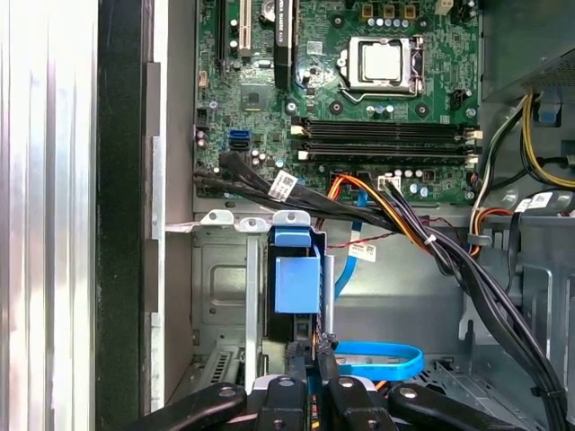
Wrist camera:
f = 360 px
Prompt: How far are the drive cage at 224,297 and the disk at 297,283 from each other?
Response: That's roughly 16.9 centimeters.

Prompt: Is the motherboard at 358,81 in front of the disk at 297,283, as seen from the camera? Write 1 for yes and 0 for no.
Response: 0

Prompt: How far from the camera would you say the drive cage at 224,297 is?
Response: Roughly 31.8 centimeters.

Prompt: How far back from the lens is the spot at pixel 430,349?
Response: The camera is 32.8 centimeters from the spot at pixel 430,349.

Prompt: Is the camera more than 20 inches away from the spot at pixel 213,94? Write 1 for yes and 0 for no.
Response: 0

